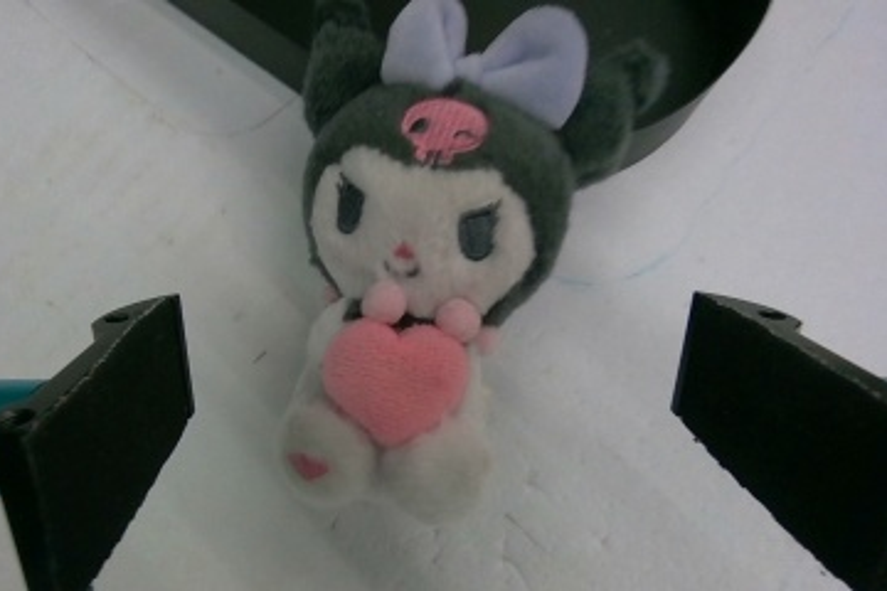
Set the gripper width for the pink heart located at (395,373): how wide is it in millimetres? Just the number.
26

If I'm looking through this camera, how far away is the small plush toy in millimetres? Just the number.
113

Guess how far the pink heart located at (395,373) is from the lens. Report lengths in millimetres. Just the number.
107

